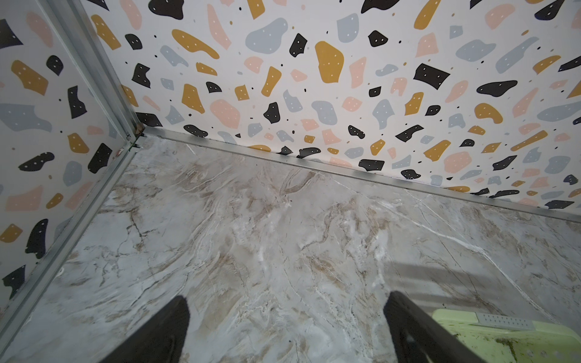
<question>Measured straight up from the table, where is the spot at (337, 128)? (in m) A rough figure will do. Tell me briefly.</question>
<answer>Its height is 0.08 meters.</answer>
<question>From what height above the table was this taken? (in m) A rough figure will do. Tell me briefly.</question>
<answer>It's 0.33 meters up.</answer>
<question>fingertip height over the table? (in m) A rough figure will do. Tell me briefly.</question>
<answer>The drop is 0.22 meters.</answer>
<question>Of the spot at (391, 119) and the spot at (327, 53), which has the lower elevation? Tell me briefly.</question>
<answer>The spot at (391, 119) is lower.</answer>
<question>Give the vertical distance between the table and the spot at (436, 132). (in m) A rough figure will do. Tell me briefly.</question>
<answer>Its height is 0.11 meters.</answer>
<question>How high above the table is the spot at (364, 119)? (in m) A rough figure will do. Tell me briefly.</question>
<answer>It's 0.11 meters up.</answer>
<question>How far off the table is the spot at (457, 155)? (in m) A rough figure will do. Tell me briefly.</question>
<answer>Its height is 0.07 meters.</answer>
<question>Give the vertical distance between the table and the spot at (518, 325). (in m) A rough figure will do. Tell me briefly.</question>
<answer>It's 0.08 meters up.</answer>
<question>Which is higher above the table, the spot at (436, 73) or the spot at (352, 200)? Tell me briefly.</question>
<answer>The spot at (436, 73) is higher.</answer>
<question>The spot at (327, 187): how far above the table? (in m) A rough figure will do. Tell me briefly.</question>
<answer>Its height is 0.00 meters.</answer>
